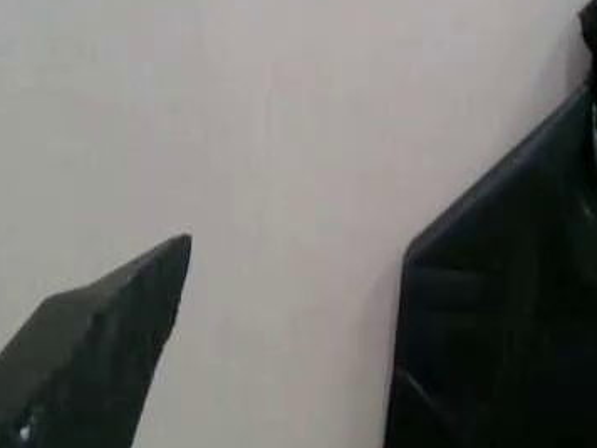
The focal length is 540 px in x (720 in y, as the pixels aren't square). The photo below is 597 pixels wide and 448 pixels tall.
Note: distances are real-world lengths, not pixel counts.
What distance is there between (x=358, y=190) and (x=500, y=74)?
125 millimetres

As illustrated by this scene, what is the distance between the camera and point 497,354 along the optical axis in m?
0.405

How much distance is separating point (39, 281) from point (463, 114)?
12.59 inches

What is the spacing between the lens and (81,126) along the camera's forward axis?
393 mm

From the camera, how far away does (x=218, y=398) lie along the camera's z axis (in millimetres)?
423

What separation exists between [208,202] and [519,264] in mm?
234

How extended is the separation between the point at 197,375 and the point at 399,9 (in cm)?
25.2

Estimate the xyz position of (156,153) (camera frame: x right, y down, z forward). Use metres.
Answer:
(-0.097, -0.036, 0.397)

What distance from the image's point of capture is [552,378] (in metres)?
0.409

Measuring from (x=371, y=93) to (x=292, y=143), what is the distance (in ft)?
0.207

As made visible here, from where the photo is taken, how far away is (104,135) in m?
0.394

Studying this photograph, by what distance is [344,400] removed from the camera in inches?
16.82

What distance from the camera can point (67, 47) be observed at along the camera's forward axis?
0.385 metres

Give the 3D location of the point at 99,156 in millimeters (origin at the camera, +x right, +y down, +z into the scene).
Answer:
(-136, -34, 396)

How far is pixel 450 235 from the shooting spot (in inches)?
15.54

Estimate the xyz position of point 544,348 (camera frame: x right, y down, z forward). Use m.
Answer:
(0.194, 0.074, 0.406)

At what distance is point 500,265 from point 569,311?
66 mm

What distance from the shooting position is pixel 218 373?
1.381 ft
